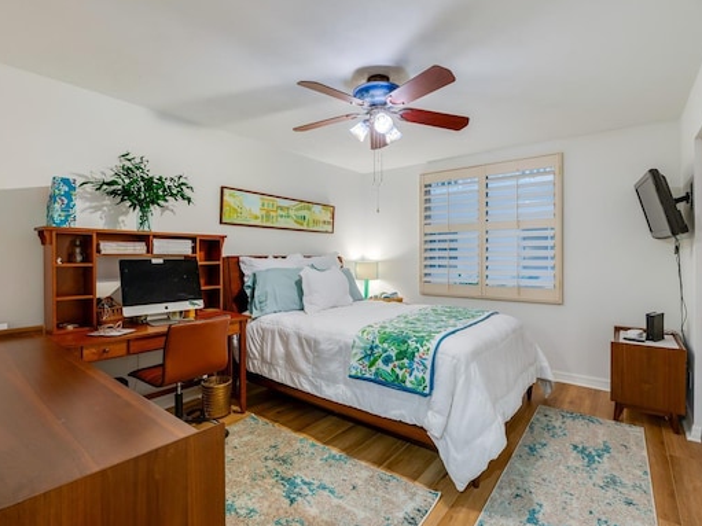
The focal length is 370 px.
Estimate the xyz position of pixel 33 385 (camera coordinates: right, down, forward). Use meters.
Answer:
(-0.99, 0.38, 1.20)

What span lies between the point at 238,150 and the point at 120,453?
3.43 meters

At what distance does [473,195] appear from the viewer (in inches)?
169

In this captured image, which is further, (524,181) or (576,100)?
(524,181)

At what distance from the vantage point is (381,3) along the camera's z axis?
5.71ft

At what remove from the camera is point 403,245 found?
496 cm

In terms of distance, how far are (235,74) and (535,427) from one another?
10.8 feet

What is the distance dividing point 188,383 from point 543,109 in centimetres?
374

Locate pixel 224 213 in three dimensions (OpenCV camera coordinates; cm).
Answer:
(-121, -48, 362)

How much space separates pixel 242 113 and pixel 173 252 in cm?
128

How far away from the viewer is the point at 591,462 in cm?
232

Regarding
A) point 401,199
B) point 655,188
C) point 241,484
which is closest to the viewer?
point 241,484

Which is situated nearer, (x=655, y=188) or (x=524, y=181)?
(x=655, y=188)

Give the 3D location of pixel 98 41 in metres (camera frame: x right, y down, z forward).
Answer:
(-1.43, -1.26, 2.13)

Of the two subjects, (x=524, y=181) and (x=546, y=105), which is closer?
(x=546, y=105)

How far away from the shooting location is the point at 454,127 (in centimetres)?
245

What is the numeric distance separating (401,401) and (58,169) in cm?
280

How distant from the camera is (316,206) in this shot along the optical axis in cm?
455

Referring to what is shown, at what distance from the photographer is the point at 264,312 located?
331cm

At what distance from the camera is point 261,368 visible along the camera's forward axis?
125 inches

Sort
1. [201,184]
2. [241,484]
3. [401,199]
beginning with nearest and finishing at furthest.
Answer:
[241,484]
[201,184]
[401,199]

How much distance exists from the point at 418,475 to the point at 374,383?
572 millimetres

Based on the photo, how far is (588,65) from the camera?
2274 millimetres
